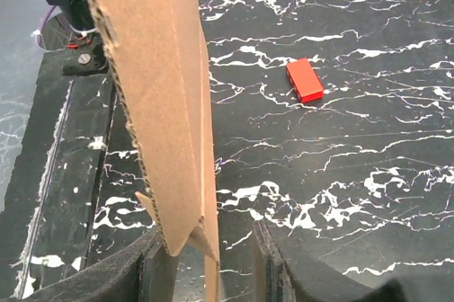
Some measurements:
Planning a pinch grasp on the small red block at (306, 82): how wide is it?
Maybe 3.2 cm.
